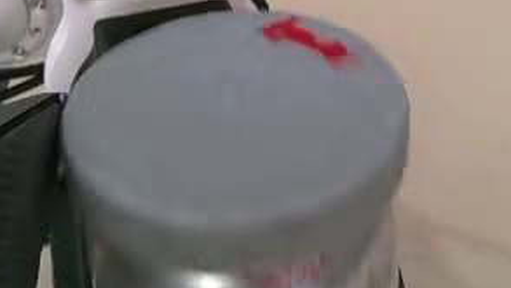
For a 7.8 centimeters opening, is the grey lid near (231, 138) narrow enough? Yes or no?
Yes.
